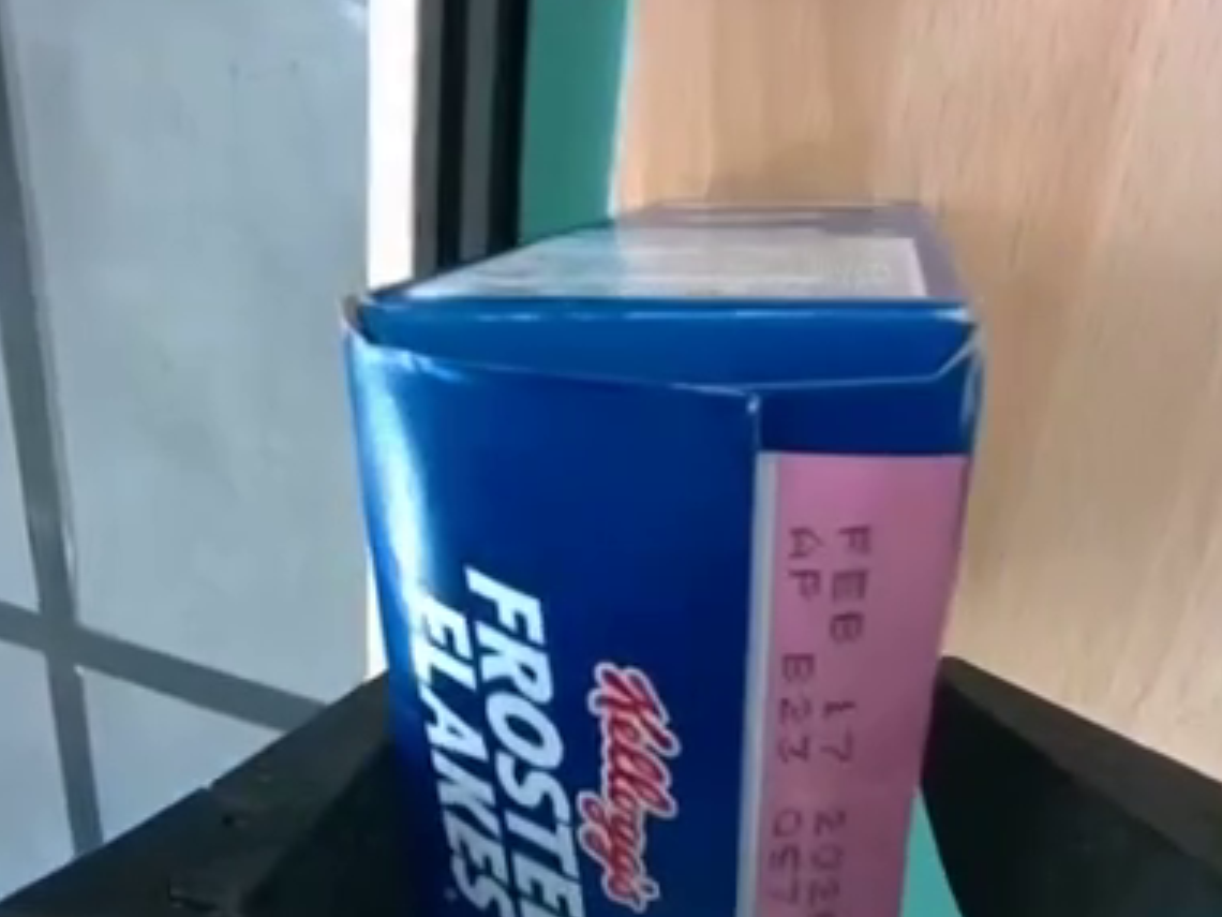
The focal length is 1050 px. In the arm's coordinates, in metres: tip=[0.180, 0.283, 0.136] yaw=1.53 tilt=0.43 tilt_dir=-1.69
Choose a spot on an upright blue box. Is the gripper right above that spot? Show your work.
Upright blue box: at (647, 606)
Going straight down, the gripper lands at: (687, 699)
Error right in the picture ≈ 0.009 m, after correcting for the viewing angle (in raw pixels, the point is left of the landing spot)
Error up in the picture ≈ 0.025 m
Picture right, in the arm's axes = (cos(yaw), sin(yaw)) = (cos(1.53), sin(1.53)) = (0.041, 0.999)
Picture up, in the arm's axes = (-sin(yaw), cos(yaw)) = (-0.999, 0.041)
Move = error right × picture right + error up × picture up = 0.009 × (0.041, 0.999) + 0.025 × (-0.999, 0.041) = (-0.025, 0.010) m
Goal = tip + move = (0.180, 0.283) + (-0.025, 0.010) = (0.155, 0.293) m
Length of the move = √((-0.025)² + 0.010²) = 0.027 m
Lined up (within 0.02 m)? 0.027 ≥ 0.02, so no
